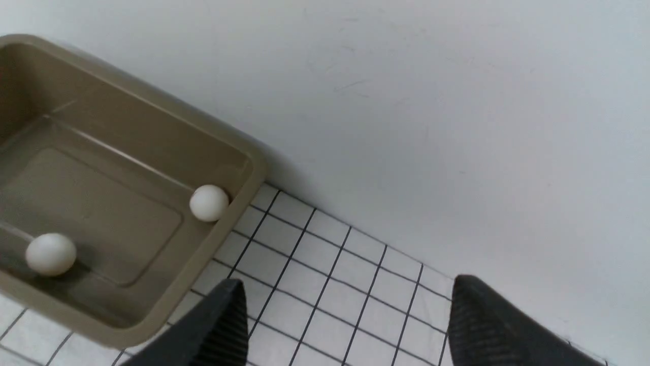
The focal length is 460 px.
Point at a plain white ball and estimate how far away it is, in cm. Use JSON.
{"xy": [51, 253], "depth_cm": 41.8}
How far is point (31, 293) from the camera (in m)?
0.346
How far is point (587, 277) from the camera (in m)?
0.454
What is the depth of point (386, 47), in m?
0.355
